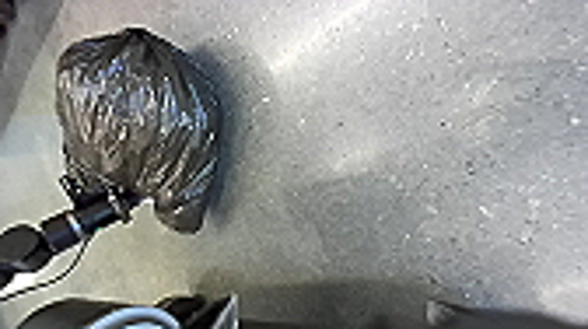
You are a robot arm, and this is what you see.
Q: how wide the bag is?
A: approximately 22.8 cm
Q: How far back from the lens is the bag?
A: approximately 45.4 cm
